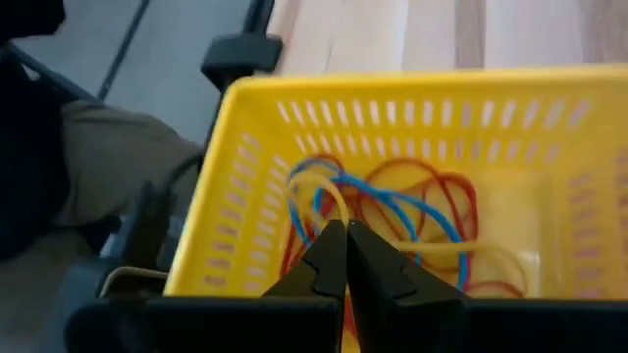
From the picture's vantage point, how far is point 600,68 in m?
0.096

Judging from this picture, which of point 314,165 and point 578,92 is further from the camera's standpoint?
point 314,165

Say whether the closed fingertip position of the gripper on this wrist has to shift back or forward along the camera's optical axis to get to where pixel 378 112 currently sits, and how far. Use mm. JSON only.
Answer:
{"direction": "forward", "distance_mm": 23}

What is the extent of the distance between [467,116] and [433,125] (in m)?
0.014

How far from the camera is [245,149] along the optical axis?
144 mm

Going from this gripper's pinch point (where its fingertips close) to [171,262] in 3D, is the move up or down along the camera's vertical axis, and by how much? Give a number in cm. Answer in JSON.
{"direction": "down", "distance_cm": 2.5}

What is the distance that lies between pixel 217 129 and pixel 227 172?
18 mm

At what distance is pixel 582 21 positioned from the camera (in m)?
0.160

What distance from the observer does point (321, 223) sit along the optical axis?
6.17 inches

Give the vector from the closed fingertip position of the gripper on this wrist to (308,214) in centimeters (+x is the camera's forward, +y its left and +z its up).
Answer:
(5.1, 1.3, 0.0)

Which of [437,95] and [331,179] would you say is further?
[331,179]

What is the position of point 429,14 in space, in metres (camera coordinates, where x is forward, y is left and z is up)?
(0.189, -0.069, 0.098)

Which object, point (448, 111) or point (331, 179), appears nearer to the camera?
point (448, 111)

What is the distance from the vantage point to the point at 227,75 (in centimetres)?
22.3

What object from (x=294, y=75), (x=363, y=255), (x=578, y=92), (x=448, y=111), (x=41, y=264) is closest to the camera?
(x=363, y=255)

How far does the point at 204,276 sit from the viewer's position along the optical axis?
0.406ft

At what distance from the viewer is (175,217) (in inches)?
6.85

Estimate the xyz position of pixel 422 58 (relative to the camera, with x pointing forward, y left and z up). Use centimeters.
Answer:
(18.1, -6.1, 6.8)

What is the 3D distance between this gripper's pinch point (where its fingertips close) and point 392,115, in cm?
5.4

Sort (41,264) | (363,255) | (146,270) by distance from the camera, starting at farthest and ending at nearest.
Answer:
(41,264) → (146,270) → (363,255)

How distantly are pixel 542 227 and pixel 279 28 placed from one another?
0.647ft

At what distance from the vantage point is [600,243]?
11.1cm

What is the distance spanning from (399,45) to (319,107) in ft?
0.277

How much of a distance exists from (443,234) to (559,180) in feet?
0.172

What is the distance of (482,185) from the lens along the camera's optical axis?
5.69 inches

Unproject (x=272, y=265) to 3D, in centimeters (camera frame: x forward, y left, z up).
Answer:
(15.8, 2.1, -4.3)

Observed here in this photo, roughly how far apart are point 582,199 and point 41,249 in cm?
62.3
